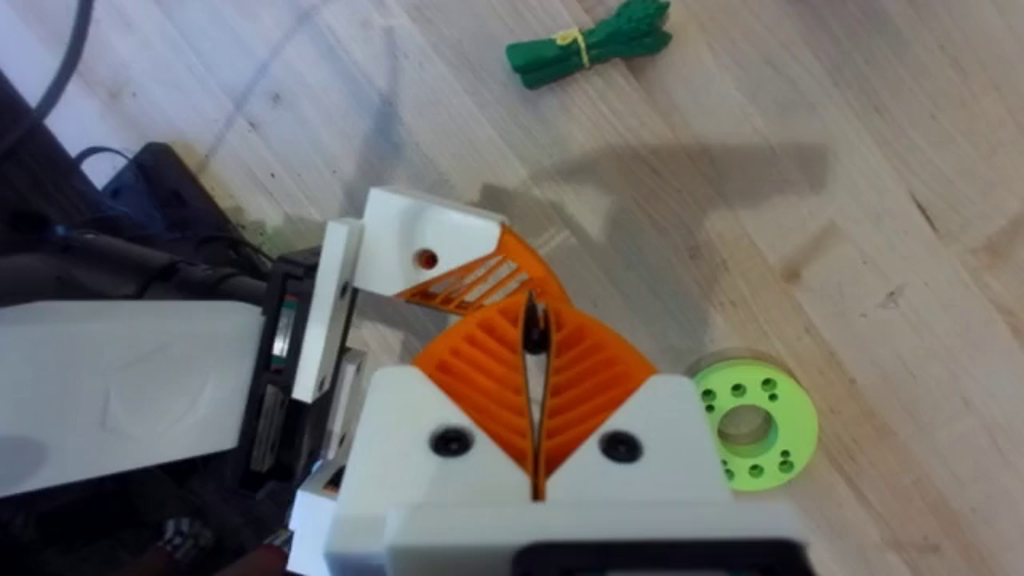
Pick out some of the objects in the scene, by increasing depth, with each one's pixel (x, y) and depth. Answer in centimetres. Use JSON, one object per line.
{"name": "green cloth bundle", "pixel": [636, 29], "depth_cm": 33.0}
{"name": "lime green ring", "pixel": [789, 445], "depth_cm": 37.2}

